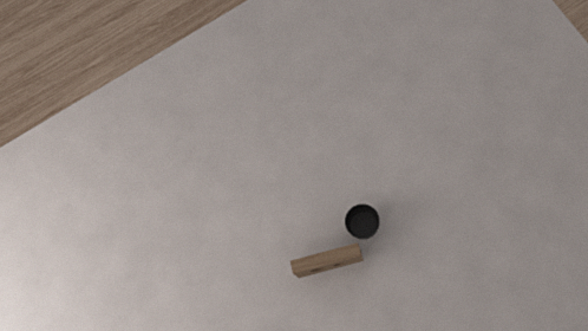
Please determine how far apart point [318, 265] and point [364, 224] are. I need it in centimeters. 11.5
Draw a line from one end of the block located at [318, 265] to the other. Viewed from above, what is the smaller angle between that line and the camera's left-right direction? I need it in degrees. 13
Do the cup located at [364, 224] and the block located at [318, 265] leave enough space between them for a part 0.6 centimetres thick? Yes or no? Yes
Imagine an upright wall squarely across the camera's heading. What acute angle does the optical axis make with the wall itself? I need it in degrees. 19
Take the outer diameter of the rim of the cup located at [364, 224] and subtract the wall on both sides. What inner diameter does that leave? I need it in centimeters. 5.4
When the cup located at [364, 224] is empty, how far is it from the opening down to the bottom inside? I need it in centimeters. 3.5
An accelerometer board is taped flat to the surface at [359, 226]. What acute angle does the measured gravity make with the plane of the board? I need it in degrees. 89
